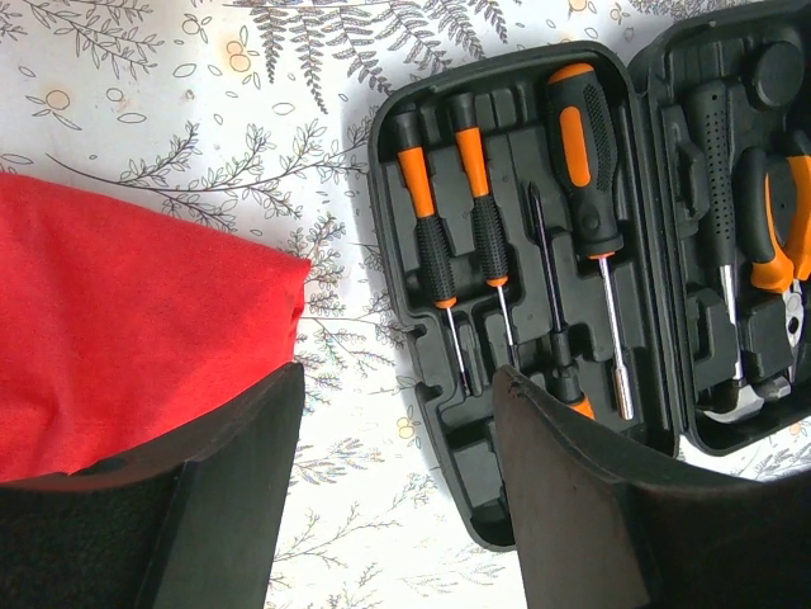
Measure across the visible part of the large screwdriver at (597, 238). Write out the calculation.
Actual size ≈ 19.7 cm
Endpoints: (571, 65), (625, 419)
Apparent size = sqrt((625 - 571)^2 + (419 - 65)^2) = 358 px
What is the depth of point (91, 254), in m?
0.20
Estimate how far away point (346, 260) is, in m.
0.25
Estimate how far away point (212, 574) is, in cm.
8.1
